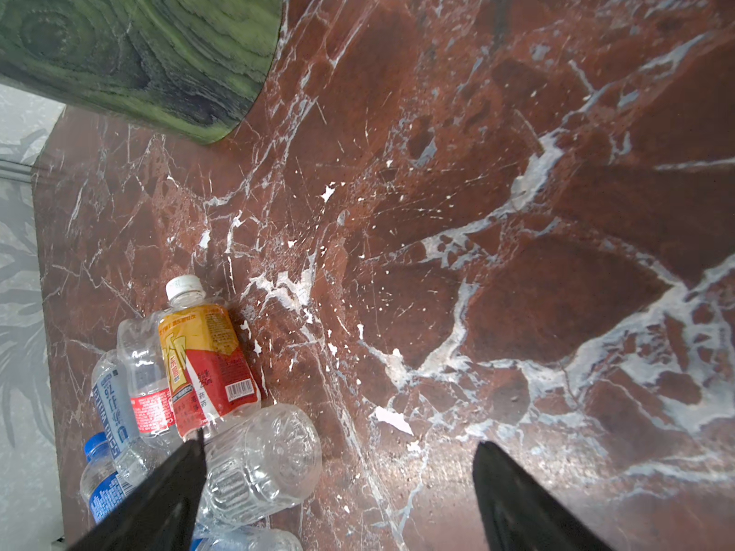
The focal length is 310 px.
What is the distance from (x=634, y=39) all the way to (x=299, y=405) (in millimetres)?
283

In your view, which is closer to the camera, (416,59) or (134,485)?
(416,59)

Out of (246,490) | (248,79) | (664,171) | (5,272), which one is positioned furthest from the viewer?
(5,272)

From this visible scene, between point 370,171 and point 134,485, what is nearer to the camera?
point 370,171

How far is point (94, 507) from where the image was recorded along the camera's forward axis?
0.306 m

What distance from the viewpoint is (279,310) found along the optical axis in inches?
10.20

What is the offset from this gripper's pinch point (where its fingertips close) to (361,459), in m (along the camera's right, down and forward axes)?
(0.006, 0.072, 0.129)

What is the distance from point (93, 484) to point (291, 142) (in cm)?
41.4

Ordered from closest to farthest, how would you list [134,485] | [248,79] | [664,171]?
[664,171]
[248,79]
[134,485]

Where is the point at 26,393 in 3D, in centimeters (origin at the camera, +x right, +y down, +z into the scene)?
(-68.9, 22.2, 55.3)

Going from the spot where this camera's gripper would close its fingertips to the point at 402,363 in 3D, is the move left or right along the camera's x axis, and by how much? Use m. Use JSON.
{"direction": "right", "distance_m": 0.033}

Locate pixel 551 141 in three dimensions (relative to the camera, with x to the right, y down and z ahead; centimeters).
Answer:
(9.4, -6.5, 17.2)

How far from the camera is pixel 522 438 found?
0.177m

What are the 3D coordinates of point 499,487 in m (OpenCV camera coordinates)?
(0.033, 0.051, 0.083)

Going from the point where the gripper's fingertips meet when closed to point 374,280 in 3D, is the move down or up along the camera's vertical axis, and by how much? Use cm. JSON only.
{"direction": "up", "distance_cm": 4.8}

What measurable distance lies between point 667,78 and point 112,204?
1.842ft

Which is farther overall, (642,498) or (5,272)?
(5,272)

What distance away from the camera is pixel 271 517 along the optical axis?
26.2 centimetres

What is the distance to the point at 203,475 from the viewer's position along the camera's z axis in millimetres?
90

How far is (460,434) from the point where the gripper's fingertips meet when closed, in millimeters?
123

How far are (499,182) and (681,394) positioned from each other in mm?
120

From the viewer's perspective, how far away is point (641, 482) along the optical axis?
15.5 cm

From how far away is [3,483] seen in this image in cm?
49.9

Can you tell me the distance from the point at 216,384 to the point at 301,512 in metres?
0.121

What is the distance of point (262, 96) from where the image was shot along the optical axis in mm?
270

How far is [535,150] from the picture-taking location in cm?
17.5

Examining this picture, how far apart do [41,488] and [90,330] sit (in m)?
0.379
